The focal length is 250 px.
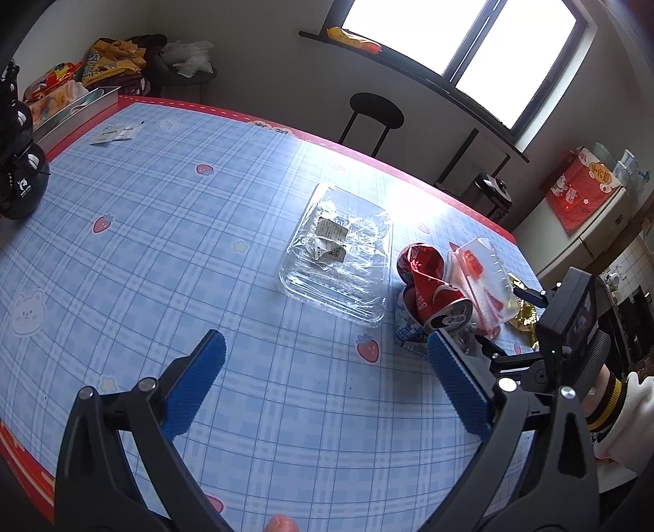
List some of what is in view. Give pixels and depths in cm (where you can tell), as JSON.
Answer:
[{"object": "window", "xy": [469, 37]}, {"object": "table", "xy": [204, 228], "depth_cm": 24.7}, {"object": "black stool", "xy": [376, 112], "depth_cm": 91.8}, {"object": "blue wrapper", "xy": [408, 334], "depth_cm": 24.2}, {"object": "metal tray", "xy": [77, 112]}, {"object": "red bag", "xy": [580, 188]}]

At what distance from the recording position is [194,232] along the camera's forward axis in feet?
0.788

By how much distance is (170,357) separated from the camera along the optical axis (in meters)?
0.162

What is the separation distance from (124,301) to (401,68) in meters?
1.272

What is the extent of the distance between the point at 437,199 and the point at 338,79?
84.0 cm

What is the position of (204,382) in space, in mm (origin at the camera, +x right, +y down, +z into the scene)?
(-50, 49, 85)

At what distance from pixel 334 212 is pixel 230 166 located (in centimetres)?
16.5

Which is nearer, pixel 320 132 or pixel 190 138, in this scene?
pixel 190 138

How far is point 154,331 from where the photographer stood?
16.8 centimetres

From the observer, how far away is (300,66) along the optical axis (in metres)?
0.865

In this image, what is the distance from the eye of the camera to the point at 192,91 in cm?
81.8

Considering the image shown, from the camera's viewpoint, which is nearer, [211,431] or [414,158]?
[211,431]

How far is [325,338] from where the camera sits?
0.225 meters

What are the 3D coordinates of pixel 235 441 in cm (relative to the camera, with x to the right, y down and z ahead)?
(-6.9, 13.3, 14.4)

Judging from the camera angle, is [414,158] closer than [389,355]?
No

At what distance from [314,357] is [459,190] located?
1.621 meters

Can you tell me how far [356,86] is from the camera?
0.956 m

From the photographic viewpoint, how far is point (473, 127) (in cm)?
109.3
